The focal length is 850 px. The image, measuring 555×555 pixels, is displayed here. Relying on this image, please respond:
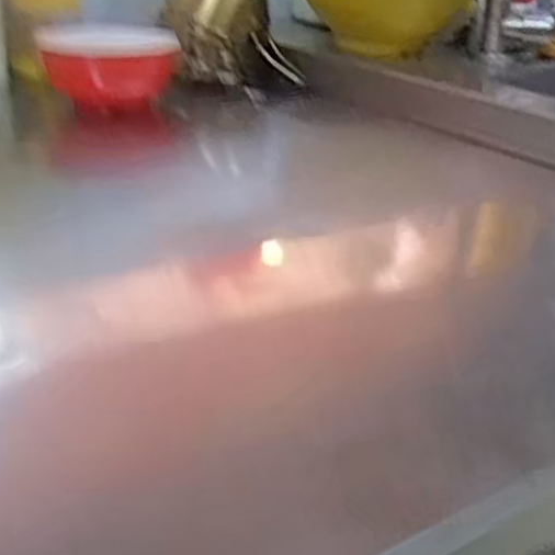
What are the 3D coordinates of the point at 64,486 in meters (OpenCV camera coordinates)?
(-0.169, 0.166, 0.684)

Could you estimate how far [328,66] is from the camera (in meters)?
0.764

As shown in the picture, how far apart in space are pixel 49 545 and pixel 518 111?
0.488m

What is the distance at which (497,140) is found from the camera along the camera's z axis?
0.616 metres

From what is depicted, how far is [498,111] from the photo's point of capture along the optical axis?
604mm

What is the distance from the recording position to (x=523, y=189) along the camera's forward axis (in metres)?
0.636

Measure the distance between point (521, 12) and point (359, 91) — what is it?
165mm

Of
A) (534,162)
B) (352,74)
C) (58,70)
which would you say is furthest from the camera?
(352,74)

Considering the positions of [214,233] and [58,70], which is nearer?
[58,70]

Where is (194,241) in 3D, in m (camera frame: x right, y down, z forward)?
(-0.079, -0.034, 0.815)

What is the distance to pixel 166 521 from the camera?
70.0cm

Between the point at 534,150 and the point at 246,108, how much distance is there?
0.900 feet

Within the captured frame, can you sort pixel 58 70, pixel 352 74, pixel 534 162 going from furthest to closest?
pixel 352 74 → pixel 58 70 → pixel 534 162

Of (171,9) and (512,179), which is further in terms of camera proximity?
(171,9)

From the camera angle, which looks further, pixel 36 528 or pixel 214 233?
pixel 214 233

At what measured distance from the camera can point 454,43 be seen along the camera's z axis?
83.2 centimetres

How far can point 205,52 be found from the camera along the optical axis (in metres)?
0.766

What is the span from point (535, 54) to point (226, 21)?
287 mm

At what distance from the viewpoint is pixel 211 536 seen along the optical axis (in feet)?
2.312

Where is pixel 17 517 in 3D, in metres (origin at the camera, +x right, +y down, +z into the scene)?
(-0.203, 0.187, 0.675)

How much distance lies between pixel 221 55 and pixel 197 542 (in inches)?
16.47

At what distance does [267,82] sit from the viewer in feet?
2.506
